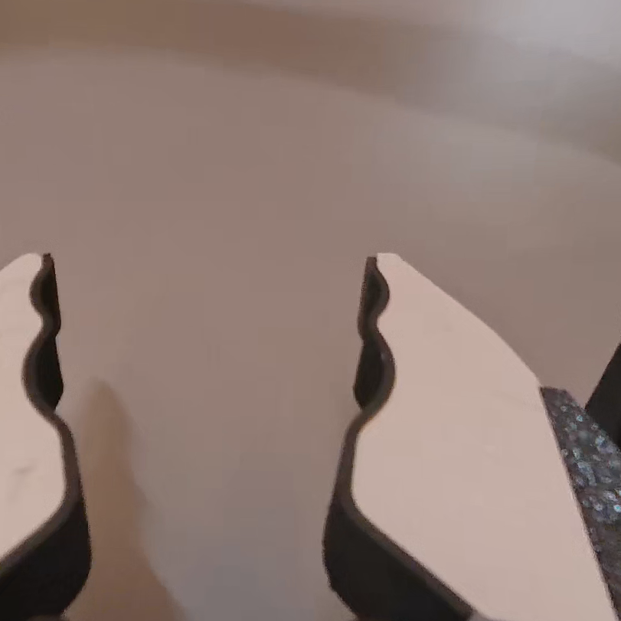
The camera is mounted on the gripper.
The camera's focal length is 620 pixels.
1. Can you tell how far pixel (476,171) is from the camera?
roughly 284 millimeters
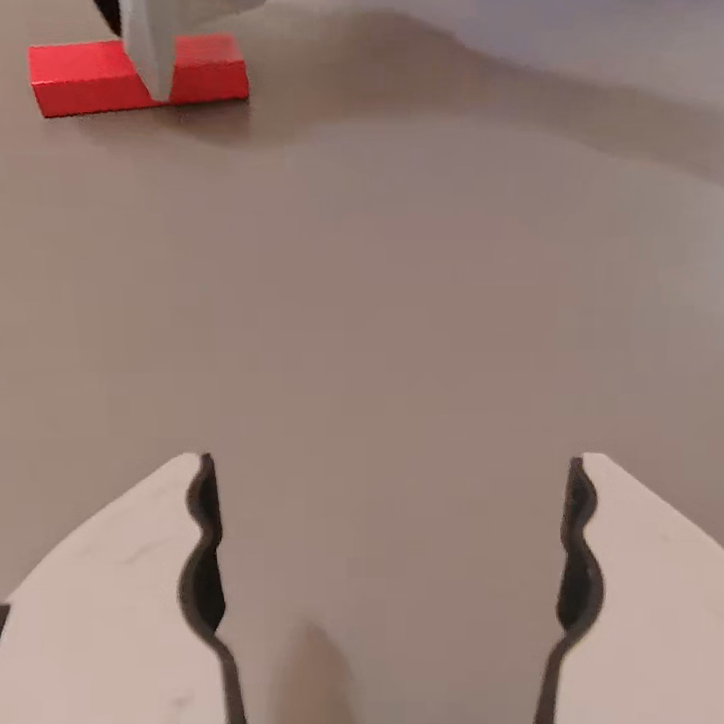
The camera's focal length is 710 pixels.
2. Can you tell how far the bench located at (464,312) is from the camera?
roughly 274 millimeters
